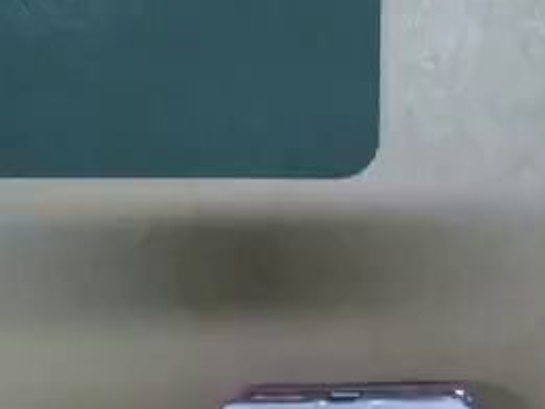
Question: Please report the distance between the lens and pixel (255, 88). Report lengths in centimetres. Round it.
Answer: Approx. 23 cm.

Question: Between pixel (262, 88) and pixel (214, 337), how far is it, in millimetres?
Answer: Approx. 73 mm.

